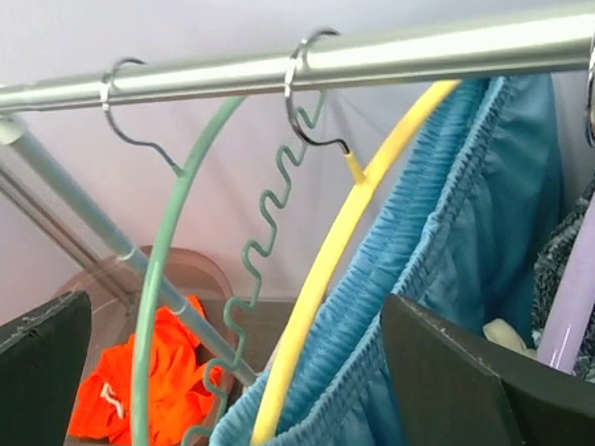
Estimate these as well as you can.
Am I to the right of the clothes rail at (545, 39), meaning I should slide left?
No.

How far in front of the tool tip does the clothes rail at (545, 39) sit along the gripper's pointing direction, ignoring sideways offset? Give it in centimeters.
Approx. 6.4 centimeters.

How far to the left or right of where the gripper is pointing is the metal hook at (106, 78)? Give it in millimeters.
Left by 74 millimeters.

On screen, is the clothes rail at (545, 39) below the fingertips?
No.

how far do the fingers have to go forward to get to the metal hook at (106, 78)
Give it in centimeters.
Approx. 17.1 centimeters.

